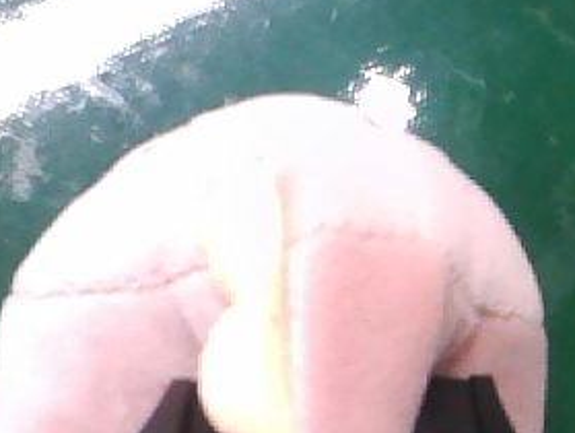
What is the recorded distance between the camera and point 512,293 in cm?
12.8

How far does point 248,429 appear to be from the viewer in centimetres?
9.9

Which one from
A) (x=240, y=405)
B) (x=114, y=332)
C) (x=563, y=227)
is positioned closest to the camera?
(x=240, y=405)

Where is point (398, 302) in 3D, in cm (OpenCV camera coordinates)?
(1.1, 0.9, 10.4)

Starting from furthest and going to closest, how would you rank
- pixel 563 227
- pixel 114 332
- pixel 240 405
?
1. pixel 563 227
2. pixel 114 332
3. pixel 240 405

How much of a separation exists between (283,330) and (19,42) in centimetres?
11.4

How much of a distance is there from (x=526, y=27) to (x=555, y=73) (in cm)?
1.1

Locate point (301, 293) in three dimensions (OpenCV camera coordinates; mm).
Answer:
(1, 8, 100)

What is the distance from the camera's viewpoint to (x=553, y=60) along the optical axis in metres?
0.193

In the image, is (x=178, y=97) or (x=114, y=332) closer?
(x=114, y=332)

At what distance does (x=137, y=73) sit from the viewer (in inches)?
7.52

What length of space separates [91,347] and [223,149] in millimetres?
28

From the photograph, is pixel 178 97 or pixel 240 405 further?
pixel 178 97

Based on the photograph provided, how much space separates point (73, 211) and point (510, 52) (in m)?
0.097

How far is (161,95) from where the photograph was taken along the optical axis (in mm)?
190

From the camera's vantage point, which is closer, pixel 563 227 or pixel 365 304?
pixel 365 304

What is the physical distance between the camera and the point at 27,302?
0.128 meters

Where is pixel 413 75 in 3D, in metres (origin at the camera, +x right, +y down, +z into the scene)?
(0.024, -0.027, 0.191)

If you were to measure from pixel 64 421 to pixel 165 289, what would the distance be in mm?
21

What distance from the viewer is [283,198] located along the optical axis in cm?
10.7

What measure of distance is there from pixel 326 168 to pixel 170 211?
0.025 metres

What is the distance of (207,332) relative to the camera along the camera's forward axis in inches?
4.76

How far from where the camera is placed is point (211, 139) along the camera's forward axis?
13.1 cm
